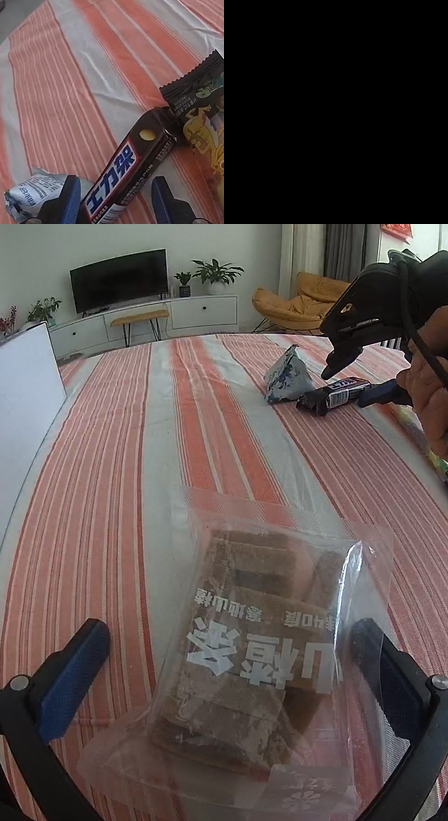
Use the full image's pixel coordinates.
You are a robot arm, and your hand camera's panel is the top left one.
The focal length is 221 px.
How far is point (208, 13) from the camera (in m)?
0.14
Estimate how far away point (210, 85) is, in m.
0.11
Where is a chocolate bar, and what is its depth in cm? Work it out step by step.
Position in the image: (126, 174)
Edge pixels: (106, 165), (139, 190)
Span in pixels = √((139 - 106)² + (190 - 165)²) = 41 px
True span ≈ 2.3 cm
Distance from the camera = focal length · true span / span in pixels = 221 · 2.3 / 41 = 12.4 cm
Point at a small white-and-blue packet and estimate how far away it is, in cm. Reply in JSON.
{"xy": [35, 192], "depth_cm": 12.4}
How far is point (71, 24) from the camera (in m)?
0.21
